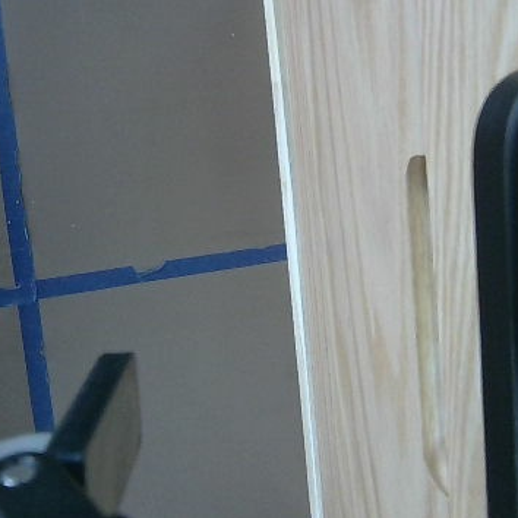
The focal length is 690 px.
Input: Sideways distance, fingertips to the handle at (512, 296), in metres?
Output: 0.034 to the right
